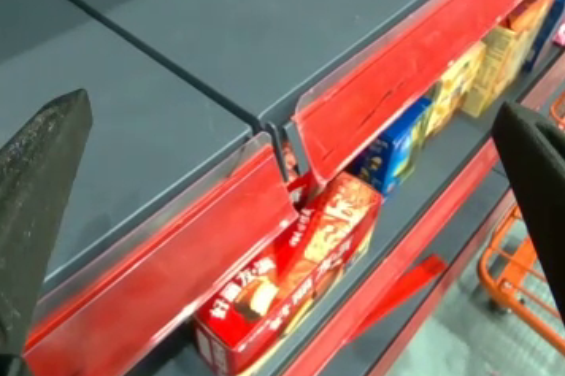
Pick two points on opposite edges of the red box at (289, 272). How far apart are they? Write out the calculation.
True span ~ 25.5 cm
Edge pixels: (208, 363), (367, 186)
Span in the image = sqrt((367 - 208)**2 + (363 - 186)**2) = 238 px
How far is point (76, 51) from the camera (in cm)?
27.5
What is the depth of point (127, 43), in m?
0.278
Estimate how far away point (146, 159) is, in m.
0.222
